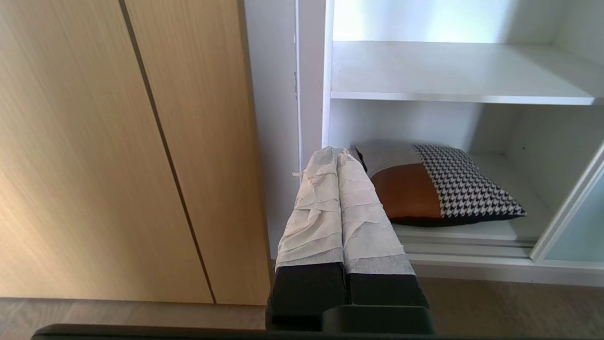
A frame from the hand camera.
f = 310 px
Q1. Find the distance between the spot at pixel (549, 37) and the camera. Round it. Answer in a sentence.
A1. The depth of the spot at pixel (549, 37) is 105 cm.

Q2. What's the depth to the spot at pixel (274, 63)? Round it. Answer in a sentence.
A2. Along the camera's viewing axis, the spot at pixel (274, 63) is 58 cm out.

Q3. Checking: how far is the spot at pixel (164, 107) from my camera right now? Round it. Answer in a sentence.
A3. From the viewpoint of this photo, the spot at pixel (164, 107) is 51 cm away.

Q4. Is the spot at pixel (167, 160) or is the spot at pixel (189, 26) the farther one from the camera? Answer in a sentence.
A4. For the spot at pixel (167, 160) versus the spot at pixel (189, 26), the deeper object is the spot at pixel (167, 160).

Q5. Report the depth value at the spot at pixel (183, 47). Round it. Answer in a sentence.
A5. Seen from the camera, the spot at pixel (183, 47) lies at a depth of 46 cm.

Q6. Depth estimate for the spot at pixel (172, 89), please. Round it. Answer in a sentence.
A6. The scene depth at the spot at pixel (172, 89) is 49 cm.

